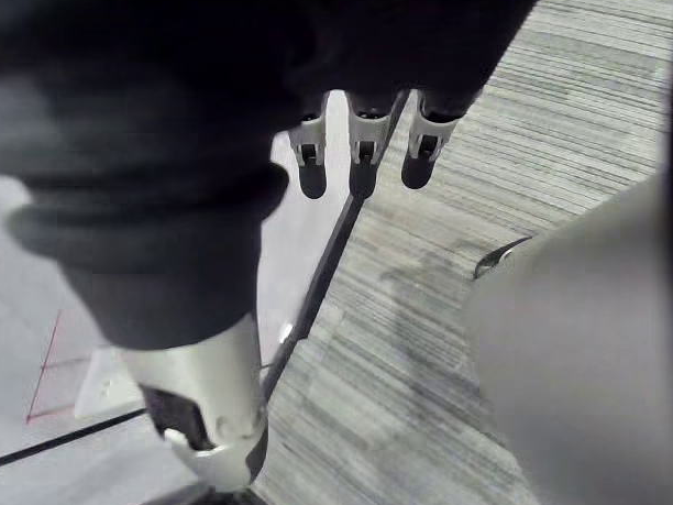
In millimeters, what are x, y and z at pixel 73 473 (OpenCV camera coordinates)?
(-341, 286, 401)

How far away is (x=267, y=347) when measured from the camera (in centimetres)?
67.5

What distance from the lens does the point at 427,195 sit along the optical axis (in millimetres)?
632

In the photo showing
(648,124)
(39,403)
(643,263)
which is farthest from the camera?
(648,124)

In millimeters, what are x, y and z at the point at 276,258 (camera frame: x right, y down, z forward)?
(-103, 9, 561)

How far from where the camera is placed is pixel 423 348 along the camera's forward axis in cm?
59.8

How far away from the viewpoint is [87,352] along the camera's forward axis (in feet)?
1.14

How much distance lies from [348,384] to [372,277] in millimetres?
219

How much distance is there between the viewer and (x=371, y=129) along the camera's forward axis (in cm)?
15.0

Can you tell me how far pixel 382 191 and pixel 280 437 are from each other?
22.27 inches

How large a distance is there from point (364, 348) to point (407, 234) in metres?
0.24

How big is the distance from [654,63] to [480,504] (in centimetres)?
74.1

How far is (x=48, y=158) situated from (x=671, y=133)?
710mm

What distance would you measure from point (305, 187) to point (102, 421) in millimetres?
448

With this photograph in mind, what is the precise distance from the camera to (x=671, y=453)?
11.9 cm

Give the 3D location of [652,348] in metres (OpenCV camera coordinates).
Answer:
(0.127, 0.038, 0.132)

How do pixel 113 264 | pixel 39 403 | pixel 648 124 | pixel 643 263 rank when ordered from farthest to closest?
pixel 648 124, pixel 39 403, pixel 643 263, pixel 113 264

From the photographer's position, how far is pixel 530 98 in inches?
22.74

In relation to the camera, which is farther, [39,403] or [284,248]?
[284,248]

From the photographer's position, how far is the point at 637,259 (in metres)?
0.15

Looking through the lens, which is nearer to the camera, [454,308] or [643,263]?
[643,263]

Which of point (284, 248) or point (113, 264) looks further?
point (284, 248)

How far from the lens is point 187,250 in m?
0.05
